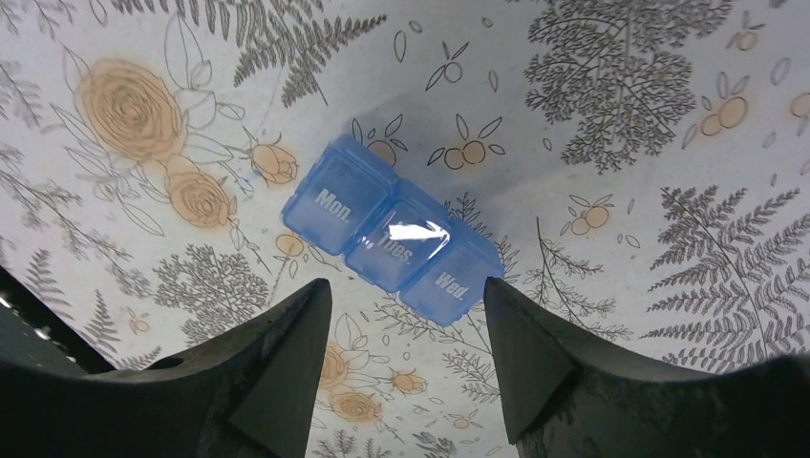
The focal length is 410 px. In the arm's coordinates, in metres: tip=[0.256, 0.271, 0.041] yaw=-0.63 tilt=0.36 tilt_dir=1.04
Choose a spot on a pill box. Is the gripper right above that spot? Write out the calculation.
Pill box: at (358, 210)
Going straight down, the gripper lands at: (408, 261)
Gap right in the picture ≈ -0.018 m
Gap up in the picture ≈ 0.021 m
Picture right, in the arm's axes = (cos(yaw), sin(yaw)) = (cos(-0.63), sin(-0.63)) = (0.808, -0.589)
Picture up, in the arm's axes = (-sin(yaw), cos(yaw)) = (0.589, 0.808)
Move = gap right × picture right + gap up × picture up = -0.018 × (0.808, -0.589) + 0.021 × (0.589, 0.808) = (-0.002, 0.028) m
Target = tip + move = (0.256, 0.271) + (-0.002, 0.028) = (0.254, 0.299) m
Length of the move = √((-0.002)² + 0.028²) = 0.028 m
Lined up (within 0.02 m)? 0.028 ≥ 0.02, so no
